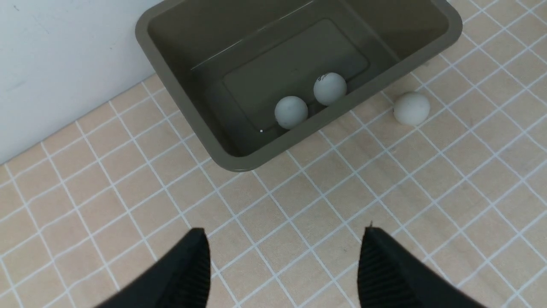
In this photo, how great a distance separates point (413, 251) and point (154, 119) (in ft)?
1.144

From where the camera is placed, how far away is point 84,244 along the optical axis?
1.434 feet

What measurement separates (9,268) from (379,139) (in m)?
0.449

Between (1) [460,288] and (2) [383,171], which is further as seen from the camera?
(2) [383,171]

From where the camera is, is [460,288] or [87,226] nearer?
[460,288]

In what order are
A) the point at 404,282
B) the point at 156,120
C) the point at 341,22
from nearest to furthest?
1. the point at 404,282
2. the point at 156,120
3. the point at 341,22

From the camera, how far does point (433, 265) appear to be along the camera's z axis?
1.347 feet

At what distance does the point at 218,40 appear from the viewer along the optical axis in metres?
0.512

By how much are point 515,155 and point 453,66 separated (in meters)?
0.135

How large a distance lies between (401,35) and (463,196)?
0.686 ft

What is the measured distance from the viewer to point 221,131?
18.62 inches

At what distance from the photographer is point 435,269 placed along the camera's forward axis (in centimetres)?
40.9

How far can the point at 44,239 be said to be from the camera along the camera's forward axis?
44.2cm

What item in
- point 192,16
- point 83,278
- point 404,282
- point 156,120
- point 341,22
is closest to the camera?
point 404,282

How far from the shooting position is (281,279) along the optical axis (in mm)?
412

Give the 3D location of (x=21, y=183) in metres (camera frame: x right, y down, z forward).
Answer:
(-0.308, 0.030, 0.470)

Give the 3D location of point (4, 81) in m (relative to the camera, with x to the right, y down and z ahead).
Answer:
(-0.283, -0.081, 0.403)

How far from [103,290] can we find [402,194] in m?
0.346

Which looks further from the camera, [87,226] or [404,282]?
[87,226]

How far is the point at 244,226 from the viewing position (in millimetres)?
436

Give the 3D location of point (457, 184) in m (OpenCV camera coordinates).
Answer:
(0.207, 0.030, 0.443)

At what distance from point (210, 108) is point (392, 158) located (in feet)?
0.769

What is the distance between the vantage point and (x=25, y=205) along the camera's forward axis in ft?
1.504
